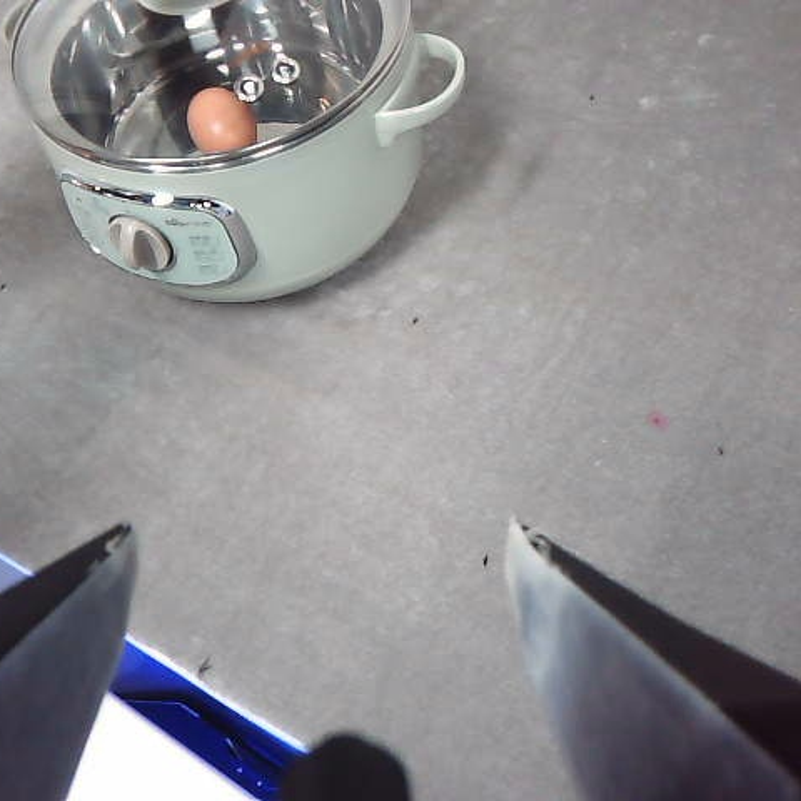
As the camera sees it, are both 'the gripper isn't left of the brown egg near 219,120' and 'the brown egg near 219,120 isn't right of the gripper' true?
Yes.
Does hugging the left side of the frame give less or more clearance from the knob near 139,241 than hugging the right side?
Less.
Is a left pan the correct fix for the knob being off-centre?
Yes.
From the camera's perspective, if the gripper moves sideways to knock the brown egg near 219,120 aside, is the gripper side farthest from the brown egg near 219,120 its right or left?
Right.
